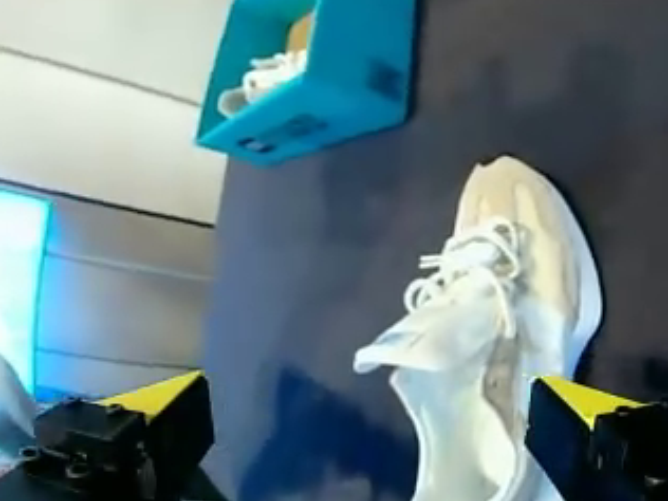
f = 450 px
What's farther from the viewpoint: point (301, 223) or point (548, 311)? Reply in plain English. Farther: point (301, 223)
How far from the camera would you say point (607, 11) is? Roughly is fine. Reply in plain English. 29 centimeters.
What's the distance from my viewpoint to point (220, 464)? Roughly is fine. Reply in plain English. It's 81 centimeters away.
